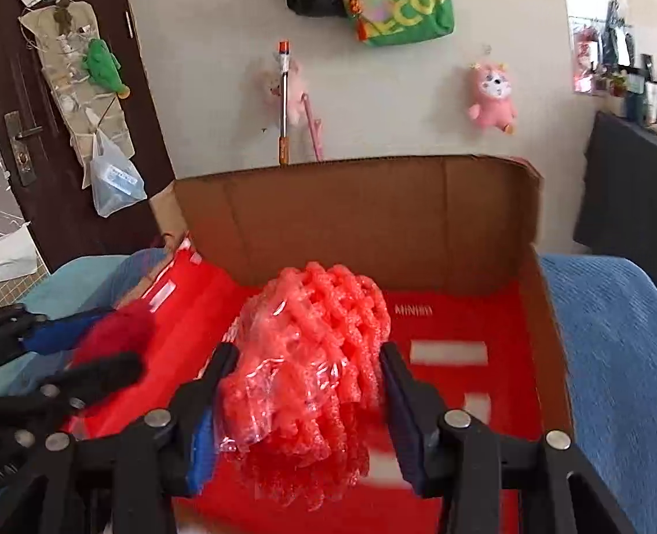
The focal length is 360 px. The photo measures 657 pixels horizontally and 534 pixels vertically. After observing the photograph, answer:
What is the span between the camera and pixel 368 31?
0.91 meters

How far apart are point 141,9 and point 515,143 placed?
1.66m

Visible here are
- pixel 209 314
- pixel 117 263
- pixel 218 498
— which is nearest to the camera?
pixel 218 498

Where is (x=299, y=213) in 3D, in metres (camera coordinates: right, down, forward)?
(-0.027, -0.050, 0.332)

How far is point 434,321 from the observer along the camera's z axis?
310 mm

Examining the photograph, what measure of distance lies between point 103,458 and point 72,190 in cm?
133.9

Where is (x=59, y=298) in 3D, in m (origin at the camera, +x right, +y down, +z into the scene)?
(-0.454, 0.056, 0.475)

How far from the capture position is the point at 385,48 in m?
1.04

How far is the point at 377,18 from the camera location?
875 mm

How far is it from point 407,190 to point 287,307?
210mm

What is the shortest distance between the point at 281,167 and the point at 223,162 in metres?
1.30

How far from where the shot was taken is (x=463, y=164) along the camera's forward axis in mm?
261

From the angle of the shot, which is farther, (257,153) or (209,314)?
(257,153)

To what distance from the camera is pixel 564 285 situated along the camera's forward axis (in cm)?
31.4

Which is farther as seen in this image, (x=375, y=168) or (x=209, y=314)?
(x=209, y=314)

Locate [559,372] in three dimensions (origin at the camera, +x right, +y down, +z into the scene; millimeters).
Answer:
(129, 58, 161)

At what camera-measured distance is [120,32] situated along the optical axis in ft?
3.56

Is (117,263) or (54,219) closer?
(117,263)

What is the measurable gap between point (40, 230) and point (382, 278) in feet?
3.81

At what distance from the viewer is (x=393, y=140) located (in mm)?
1234

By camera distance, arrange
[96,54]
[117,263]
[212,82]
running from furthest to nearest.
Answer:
1. [212,82]
2. [96,54]
3. [117,263]

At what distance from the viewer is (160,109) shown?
139.2 cm

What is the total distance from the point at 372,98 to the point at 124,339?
4.014 feet
